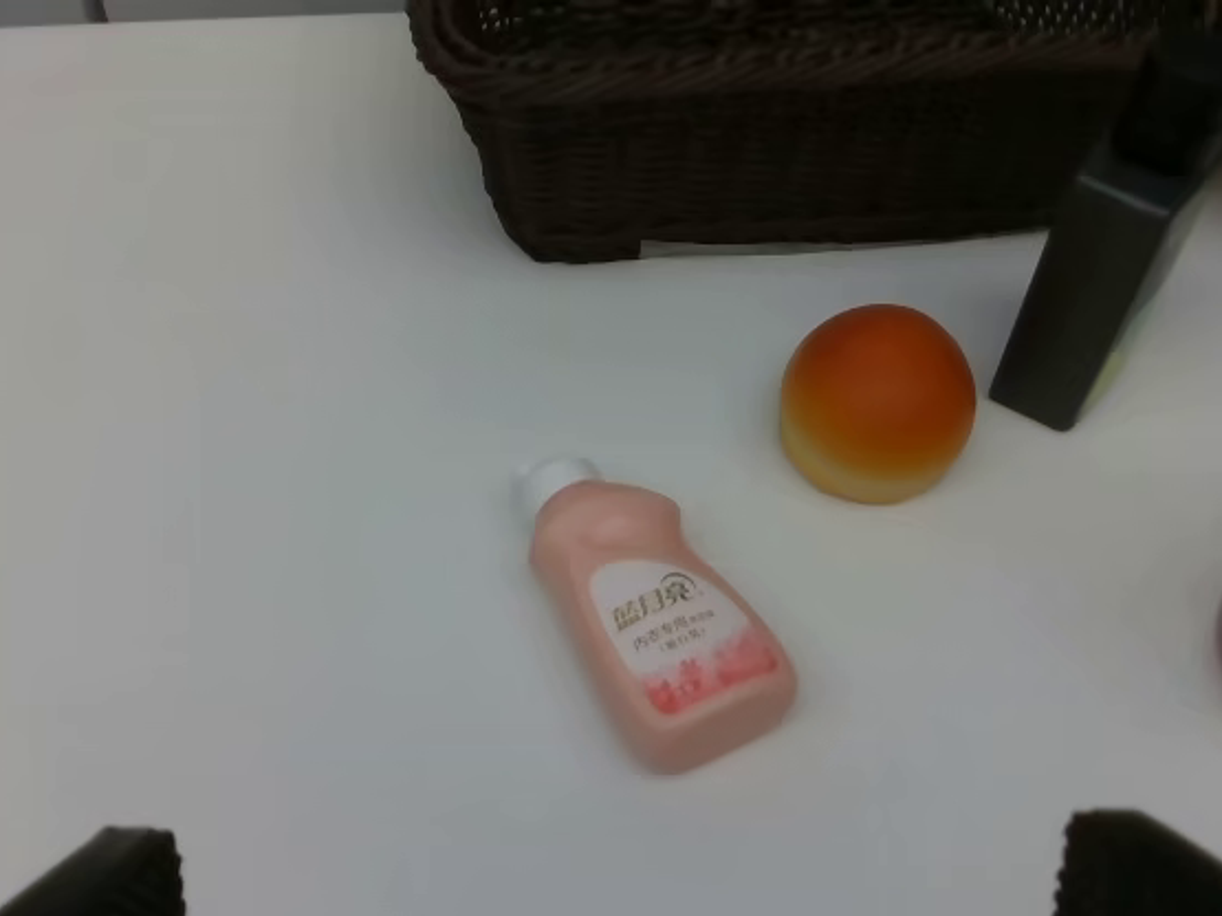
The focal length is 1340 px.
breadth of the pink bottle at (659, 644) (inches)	2.0
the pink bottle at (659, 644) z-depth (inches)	16.0
